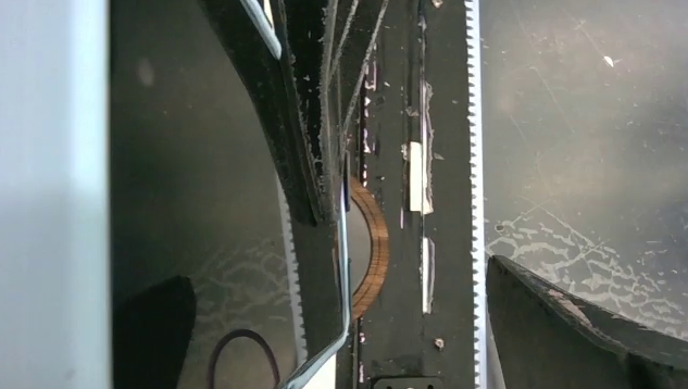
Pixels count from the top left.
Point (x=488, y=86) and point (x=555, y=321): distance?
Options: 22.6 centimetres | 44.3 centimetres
44.3 centimetres
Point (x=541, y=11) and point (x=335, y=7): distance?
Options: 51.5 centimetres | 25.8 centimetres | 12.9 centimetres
51.5 centimetres
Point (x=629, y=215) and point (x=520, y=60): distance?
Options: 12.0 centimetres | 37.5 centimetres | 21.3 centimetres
21.3 centimetres
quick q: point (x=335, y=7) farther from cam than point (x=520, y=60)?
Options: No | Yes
No
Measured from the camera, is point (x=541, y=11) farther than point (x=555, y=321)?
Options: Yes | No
Yes
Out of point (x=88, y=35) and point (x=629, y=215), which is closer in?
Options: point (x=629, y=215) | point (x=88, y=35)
point (x=88, y=35)
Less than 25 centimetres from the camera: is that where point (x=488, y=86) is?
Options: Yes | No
No
